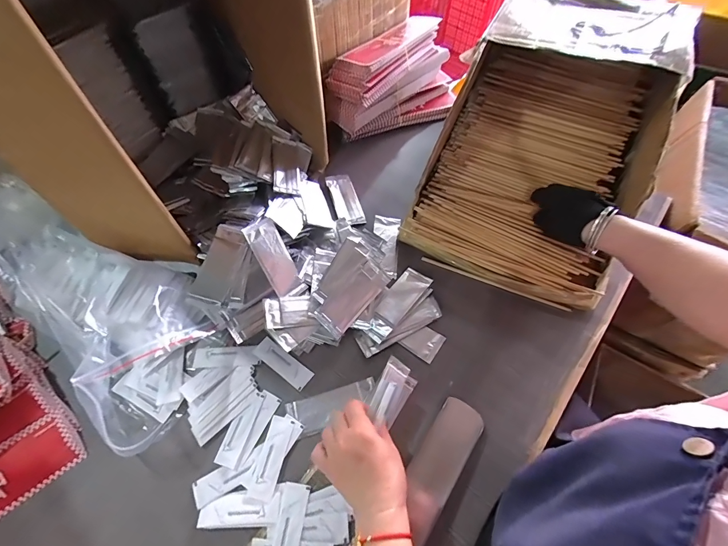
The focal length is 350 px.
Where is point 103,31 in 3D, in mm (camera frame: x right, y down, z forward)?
(-386, -359, 518)

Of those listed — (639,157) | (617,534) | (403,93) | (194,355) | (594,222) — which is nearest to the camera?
(617,534)

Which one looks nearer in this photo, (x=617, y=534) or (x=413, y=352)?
(x=617, y=534)

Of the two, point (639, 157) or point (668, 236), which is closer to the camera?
point (668, 236)

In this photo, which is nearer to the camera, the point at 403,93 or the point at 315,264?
the point at 315,264

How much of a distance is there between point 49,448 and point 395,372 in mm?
444

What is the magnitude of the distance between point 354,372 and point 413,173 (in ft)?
1.425

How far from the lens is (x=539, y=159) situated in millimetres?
582

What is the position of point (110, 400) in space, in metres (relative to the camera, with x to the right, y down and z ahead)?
(-0.344, 0.173, 0.473)

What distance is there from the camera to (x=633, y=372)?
0.794 meters

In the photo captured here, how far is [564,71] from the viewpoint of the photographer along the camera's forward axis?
59.3 centimetres

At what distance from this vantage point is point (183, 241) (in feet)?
1.669

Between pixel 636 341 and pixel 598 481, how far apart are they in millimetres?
714

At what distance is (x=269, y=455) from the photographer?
0.432 metres

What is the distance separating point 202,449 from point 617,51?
764 mm

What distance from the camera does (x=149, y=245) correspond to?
0.513 m

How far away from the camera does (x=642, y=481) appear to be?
23.4cm

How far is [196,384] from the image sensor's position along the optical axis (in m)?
0.473

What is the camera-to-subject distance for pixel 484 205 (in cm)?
56.6

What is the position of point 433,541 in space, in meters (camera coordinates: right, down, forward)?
(0.078, 0.302, 0.392)

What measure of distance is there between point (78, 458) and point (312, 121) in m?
0.590

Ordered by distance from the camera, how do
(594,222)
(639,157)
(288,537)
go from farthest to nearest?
1. (639,157)
2. (594,222)
3. (288,537)

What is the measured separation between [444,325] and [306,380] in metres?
0.217
